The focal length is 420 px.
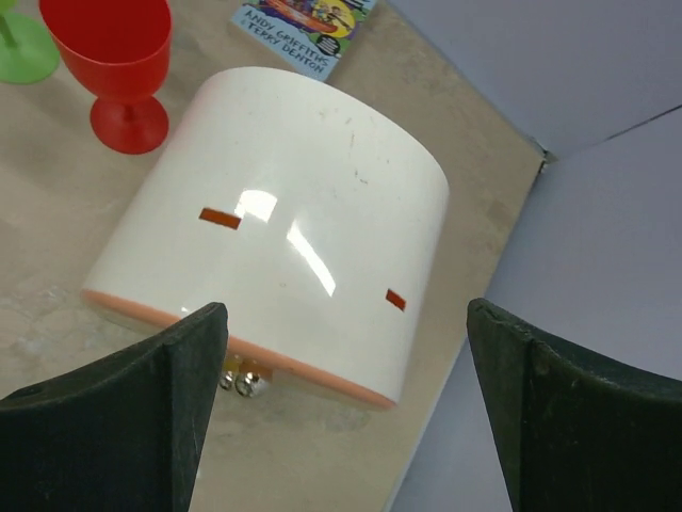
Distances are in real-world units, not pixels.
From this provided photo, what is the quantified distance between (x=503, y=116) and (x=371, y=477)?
22.32 inches

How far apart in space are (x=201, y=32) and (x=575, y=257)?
54.2 centimetres

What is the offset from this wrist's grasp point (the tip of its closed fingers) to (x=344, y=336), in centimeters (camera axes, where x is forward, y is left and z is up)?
(7.6, 0.1, -2.4)

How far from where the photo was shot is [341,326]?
22.6 centimetres

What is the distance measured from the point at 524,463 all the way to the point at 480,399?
0.449m

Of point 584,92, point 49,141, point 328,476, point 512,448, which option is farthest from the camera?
point 584,92

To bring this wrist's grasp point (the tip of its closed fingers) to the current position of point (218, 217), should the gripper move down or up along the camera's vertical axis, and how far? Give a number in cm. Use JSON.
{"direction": "up", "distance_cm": 4.0}

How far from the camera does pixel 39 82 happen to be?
1.353 feet

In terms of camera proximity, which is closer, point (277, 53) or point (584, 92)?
point (277, 53)

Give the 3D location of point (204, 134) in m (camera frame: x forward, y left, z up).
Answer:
(0.256, 0.088, 0.078)

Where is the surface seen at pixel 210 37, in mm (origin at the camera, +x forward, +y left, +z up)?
(493, 164, 266)

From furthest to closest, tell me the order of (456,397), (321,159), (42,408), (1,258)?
(456,397) > (1,258) > (321,159) > (42,408)

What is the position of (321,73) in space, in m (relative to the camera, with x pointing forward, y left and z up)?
(0.520, 0.034, 0.235)

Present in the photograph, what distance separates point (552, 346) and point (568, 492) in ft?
0.099

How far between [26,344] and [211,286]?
0.281 metres

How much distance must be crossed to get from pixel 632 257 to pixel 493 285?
189mm

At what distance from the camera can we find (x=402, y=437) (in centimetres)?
50.8

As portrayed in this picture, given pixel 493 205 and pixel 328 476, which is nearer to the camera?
pixel 328 476

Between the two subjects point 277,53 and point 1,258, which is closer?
point 1,258

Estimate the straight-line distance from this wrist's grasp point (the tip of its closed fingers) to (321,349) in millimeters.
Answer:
76

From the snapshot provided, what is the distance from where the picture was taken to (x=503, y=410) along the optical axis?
0.116 m

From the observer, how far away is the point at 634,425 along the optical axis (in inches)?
2.46

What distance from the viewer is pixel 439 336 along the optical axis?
1.817ft

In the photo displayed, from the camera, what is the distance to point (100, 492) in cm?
7.5

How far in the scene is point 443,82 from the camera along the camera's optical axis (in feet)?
2.073

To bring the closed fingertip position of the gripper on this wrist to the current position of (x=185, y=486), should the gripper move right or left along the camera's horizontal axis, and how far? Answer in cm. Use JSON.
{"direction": "left", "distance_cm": 4.2}

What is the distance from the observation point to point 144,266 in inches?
8.81
